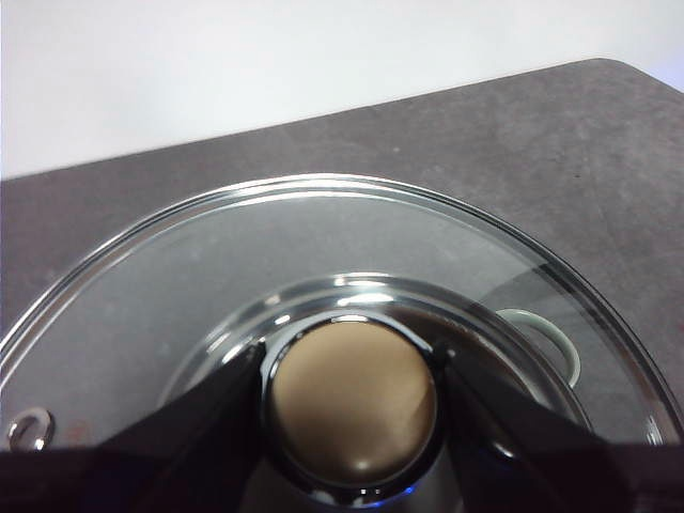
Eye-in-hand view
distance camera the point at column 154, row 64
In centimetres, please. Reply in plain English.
I'd say 61.6 cm.
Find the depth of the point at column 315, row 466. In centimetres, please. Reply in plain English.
It's about 10.0 cm away.
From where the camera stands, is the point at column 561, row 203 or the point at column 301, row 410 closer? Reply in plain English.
The point at column 301, row 410, it seems.
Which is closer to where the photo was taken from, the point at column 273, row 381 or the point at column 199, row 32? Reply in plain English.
Looks like the point at column 273, row 381.
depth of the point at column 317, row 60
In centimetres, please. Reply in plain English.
The point at column 317, row 60 sits about 71.6 cm away.
